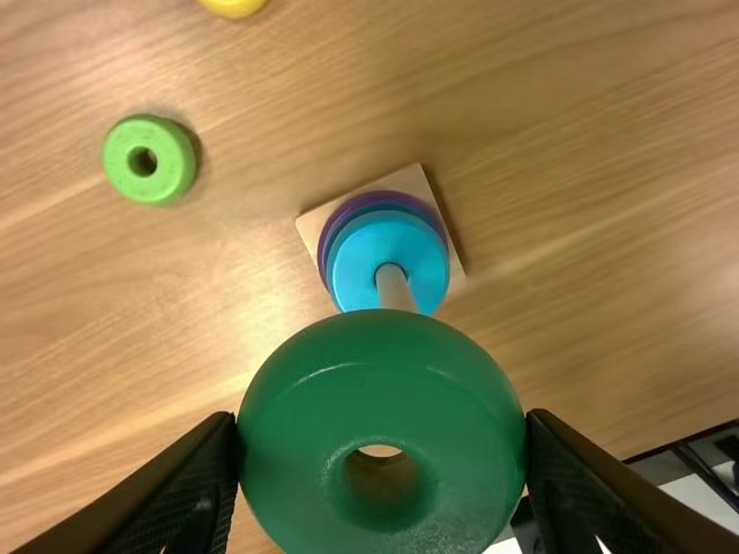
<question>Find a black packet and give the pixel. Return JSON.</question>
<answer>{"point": null}</answer>
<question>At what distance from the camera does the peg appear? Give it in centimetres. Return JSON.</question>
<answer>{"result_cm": 19.2}</answer>
